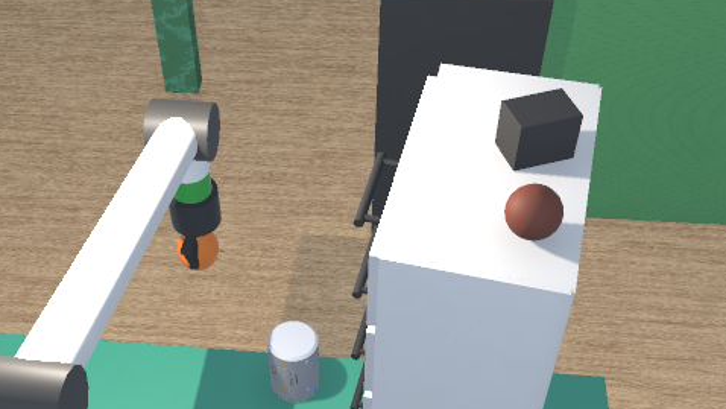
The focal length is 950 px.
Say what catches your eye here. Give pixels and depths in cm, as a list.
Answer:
- ball (533, 212): 84.6 cm
- box (538, 129): 91.9 cm
- can (293, 361): 134.4 cm

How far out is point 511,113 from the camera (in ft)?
3.040

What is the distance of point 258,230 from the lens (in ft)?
8.659

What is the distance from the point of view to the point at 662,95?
7.867 feet

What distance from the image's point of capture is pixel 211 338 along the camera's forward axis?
236.2 centimetres

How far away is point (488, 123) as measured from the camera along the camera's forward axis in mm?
1000
